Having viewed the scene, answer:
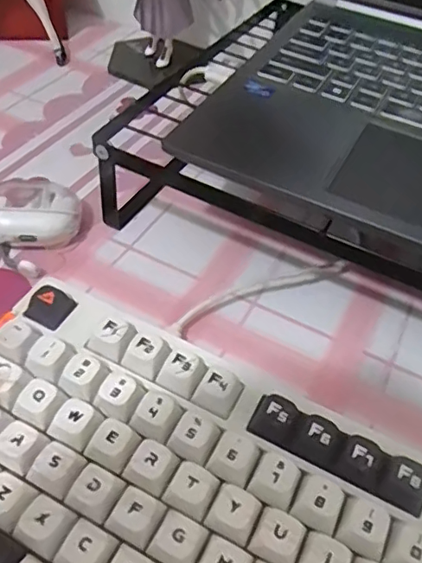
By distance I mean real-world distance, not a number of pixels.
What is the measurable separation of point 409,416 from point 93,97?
1.191ft

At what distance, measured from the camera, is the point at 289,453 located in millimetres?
232

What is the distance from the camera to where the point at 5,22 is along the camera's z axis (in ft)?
1.631

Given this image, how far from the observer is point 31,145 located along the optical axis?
0.416m

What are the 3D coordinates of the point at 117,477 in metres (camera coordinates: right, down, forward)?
(-0.037, 0.078, 0.221)

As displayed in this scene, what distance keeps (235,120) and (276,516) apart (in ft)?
0.656

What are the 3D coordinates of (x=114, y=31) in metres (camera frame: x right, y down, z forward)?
(-0.101, -0.262, 0.556)

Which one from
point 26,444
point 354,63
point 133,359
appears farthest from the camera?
point 354,63

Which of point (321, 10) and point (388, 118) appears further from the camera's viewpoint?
point (321, 10)

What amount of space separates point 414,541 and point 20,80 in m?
0.458

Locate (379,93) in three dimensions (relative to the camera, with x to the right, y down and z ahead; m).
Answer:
(0.104, -0.117, 0.330)

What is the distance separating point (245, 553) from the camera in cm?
20.5

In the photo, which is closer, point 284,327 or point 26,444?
point 26,444

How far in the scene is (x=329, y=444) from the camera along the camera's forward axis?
230 millimetres

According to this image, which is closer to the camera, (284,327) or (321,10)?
(284,327)

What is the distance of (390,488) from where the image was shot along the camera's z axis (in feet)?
0.728

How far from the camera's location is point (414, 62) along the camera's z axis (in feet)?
1.177

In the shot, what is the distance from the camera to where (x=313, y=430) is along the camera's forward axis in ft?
0.763

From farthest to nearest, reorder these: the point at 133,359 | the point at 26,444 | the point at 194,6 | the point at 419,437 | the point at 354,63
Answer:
the point at 194,6, the point at 354,63, the point at 419,437, the point at 133,359, the point at 26,444

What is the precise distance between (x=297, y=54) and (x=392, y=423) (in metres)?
0.237

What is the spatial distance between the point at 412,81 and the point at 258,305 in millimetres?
175

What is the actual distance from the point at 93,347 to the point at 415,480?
152 millimetres

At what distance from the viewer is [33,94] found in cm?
46.7
